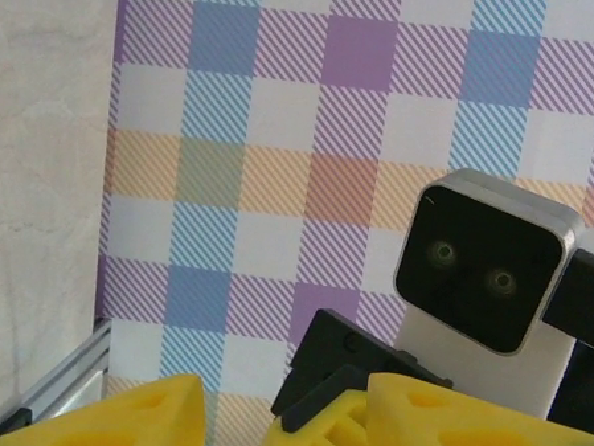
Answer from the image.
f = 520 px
<question>Out of the surface at [50, 52] and the surface at [466, 133], which is closer in?</question>
<answer>The surface at [50, 52].</answer>
<question>Next, the distance between the surface at [50, 52] and the surface at [125, 90].</question>
<answer>Roughly 0.207 meters.</answer>
<question>Do you think the surface at [19, 97] or the surface at [449, 275] is closer to the camera?</question>
<answer>The surface at [449, 275].</answer>
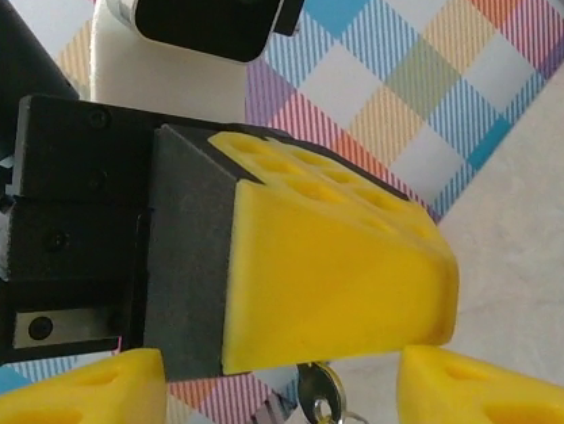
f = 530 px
<question>Out of the surface at [164, 392] and the surface at [80, 184], which is closer in?</question>
<answer>The surface at [164, 392].</answer>
<question>Next, the distance between the surface at [80, 184] and the surface at [164, 392].</question>
<answer>Roughly 0.055 meters.</answer>
<question>Do you think the surface at [194, 90] or the surface at [560, 148] is closer to the camera?</question>
<answer>The surface at [194, 90].</answer>
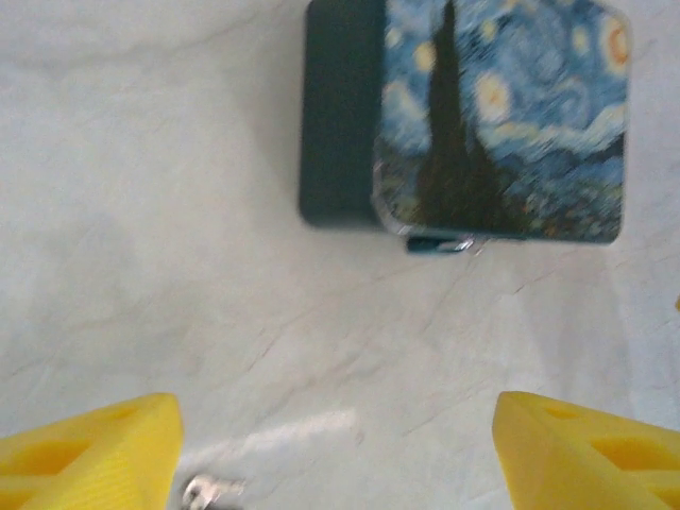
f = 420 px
<question>Out of the surface at [674, 200] and the surface at [148, 130], which is closer in?</question>
<answer>The surface at [148, 130].</answer>
<question>Next, the distance between the surface at [148, 130] and the surface at [164, 146].</question>
<answer>Roughly 0.009 meters.</answer>
<question>Do you think the surface at [193, 237] or the surface at [389, 349] is closer to the camera?</question>
<answer>The surface at [193, 237].</answer>
